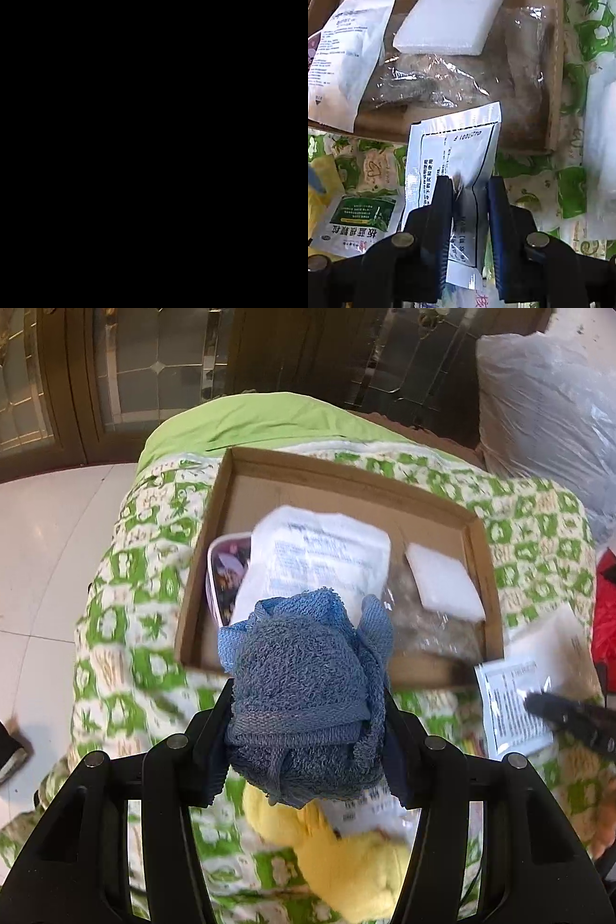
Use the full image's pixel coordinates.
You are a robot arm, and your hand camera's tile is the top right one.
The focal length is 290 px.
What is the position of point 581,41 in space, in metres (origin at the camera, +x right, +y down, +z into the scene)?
(0.096, -0.087, 0.202)

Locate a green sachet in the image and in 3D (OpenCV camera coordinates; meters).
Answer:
(361, 219), at (-0.086, 0.058, 0.234)

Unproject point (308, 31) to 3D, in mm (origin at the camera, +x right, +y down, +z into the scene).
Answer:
(-193, -143, 296)

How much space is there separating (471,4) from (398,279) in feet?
0.595

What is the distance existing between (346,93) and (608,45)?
0.214 meters

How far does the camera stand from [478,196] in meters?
0.115

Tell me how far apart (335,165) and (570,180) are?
0.703 ft

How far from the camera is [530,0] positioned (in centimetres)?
20.6

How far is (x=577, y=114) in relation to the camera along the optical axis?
193 millimetres

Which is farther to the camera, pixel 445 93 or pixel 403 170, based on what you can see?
pixel 403 170

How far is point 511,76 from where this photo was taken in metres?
0.196

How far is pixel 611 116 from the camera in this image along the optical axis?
0.513 ft

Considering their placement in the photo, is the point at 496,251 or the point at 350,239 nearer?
the point at 496,251

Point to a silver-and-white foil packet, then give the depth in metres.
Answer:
(454,144), 0.127 metres

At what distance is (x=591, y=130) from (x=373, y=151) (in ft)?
0.626

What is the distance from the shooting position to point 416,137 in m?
0.140

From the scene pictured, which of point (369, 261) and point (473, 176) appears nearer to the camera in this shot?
point (369, 261)

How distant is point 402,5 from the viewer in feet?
0.863

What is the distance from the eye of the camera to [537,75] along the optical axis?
0.196 m

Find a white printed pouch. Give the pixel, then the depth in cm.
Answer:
(346, 56), 22.9 cm
